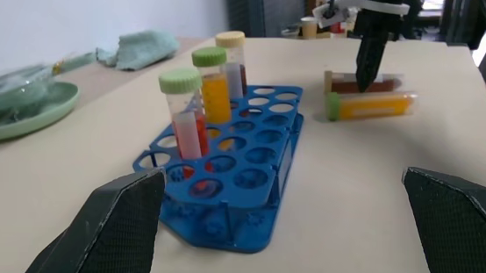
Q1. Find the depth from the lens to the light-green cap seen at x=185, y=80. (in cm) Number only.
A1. 28.6

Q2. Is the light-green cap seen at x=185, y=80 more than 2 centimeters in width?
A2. yes

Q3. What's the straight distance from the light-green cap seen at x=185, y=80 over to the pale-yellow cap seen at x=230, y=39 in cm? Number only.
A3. 14.4

